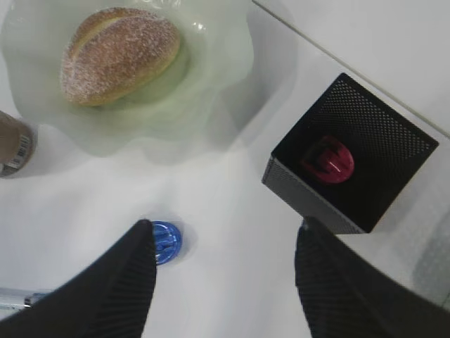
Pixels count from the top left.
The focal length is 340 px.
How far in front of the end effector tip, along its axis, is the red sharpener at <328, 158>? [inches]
~6.4 inches
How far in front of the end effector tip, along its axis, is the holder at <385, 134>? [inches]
~4.5 inches
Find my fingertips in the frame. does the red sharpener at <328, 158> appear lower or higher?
Higher
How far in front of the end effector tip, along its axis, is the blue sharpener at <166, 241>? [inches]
~5.4 inches
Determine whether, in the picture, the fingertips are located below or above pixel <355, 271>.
Above
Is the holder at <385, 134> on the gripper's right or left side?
Right
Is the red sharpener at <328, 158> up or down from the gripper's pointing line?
Down
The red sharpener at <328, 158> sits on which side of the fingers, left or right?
Right
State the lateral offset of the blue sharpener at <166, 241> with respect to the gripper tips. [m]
0.045 metres left
